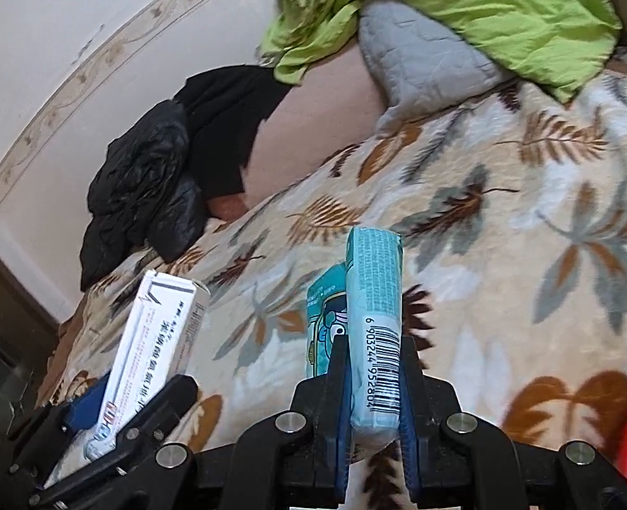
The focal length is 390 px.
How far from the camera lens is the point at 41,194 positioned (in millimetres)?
1090

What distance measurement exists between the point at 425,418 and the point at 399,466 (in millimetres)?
196

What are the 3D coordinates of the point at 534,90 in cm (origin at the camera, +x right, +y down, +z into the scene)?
(33.1, -25.5, 48.5)

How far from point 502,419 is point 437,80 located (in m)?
0.57

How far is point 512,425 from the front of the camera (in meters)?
0.21

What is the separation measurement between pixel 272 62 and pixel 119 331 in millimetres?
686

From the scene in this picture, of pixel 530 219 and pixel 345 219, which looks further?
pixel 345 219

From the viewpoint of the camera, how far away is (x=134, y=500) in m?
0.06

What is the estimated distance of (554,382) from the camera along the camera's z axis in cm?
21.3

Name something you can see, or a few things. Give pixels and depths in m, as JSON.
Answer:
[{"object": "medicine box", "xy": [155, 347], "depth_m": 0.194}, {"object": "teal tissue pack", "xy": [372, 316], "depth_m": 0.116}, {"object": "sofa seat", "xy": [596, 215], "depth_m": 0.279}]

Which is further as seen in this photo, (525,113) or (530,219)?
(525,113)

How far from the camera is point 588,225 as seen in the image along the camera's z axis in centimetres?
27.8

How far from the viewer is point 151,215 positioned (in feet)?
2.71

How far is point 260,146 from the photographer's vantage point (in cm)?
82.1

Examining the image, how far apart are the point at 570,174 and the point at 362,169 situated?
37.3 cm

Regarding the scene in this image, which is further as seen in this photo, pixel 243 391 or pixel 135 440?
pixel 243 391

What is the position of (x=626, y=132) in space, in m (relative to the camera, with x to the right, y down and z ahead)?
(0.354, -0.143, 0.321)

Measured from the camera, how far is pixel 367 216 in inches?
20.28
